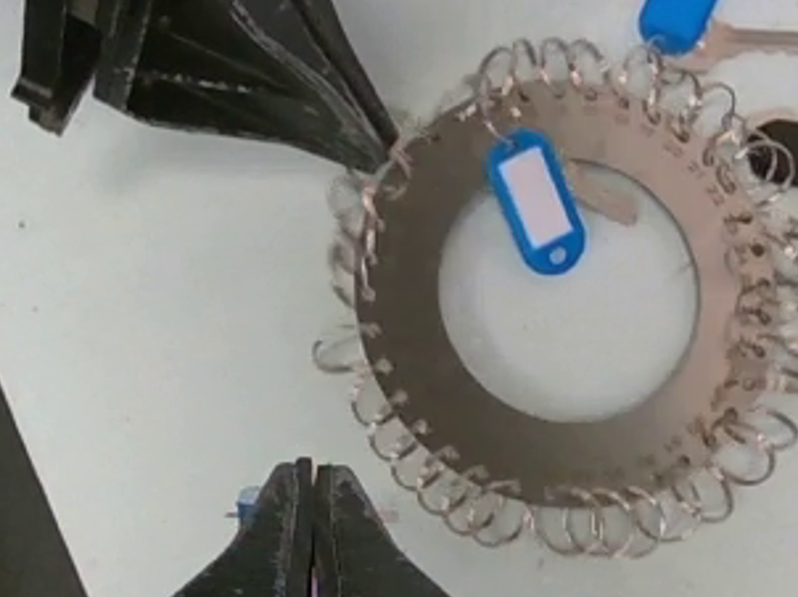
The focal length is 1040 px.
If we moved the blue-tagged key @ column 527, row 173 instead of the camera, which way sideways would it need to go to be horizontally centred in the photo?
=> left
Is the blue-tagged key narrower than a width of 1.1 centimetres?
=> no
